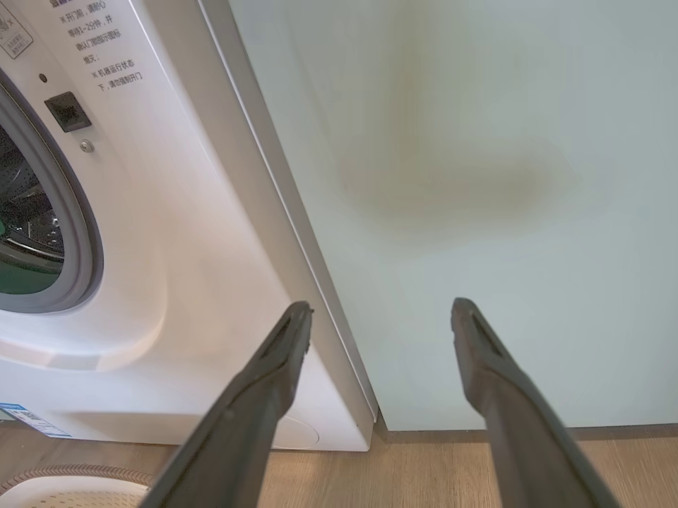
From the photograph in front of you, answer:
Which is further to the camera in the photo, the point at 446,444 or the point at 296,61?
the point at 446,444

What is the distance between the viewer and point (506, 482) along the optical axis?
0.064m

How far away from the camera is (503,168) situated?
0.643 feet

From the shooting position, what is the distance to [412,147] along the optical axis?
0.647ft

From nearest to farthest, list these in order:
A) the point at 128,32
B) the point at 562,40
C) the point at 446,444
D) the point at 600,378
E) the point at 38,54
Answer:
the point at 562,40
the point at 128,32
the point at 38,54
the point at 600,378
the point at 446,444

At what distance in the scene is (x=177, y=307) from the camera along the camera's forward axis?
322 millimetres

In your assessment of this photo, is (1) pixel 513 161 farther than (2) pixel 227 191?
No

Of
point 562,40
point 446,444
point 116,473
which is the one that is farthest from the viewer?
point 446,444

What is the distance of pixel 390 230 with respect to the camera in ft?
0.774

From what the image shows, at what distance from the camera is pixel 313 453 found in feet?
1.699

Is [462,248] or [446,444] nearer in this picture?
[462,248]

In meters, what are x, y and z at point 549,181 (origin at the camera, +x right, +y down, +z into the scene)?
(0.126, -0.043, 0.195)

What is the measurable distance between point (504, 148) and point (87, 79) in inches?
9.23

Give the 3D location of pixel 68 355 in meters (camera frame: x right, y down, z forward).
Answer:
(-0.329, 0.124, 0.450)

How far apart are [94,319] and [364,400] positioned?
12.52 inches

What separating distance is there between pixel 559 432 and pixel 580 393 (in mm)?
349

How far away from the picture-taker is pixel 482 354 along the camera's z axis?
0.081 m

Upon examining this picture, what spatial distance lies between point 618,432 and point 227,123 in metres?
0.583

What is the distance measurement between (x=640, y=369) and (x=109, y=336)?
553mm

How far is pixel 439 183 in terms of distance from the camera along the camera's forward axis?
8.21 inches

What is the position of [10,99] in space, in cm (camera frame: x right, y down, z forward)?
(-21.5, -10.2, 23.9)

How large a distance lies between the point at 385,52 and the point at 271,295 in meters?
0.196

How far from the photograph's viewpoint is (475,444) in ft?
1.521
